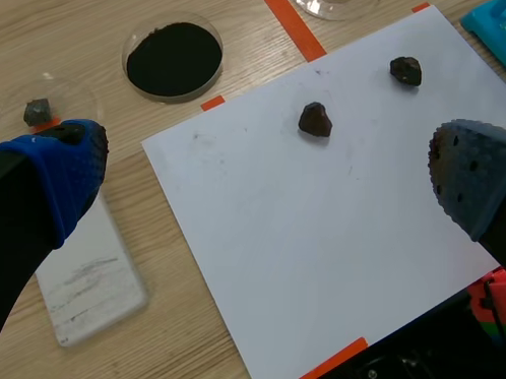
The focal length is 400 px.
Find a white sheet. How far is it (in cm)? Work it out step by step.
Location: (313, 237)
Edges: (312, 63), (428, 310)
Size in the image = √((428 - 312)² + (310 - 63)²) = 273 px
True size ≈ 21.2 cm
Distance from the camera = focal length · true size / size in the image = 400 · 21.2 / 273 = 31.1 cm
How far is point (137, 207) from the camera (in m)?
0.304
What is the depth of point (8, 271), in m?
0.079
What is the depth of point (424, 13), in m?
0.372
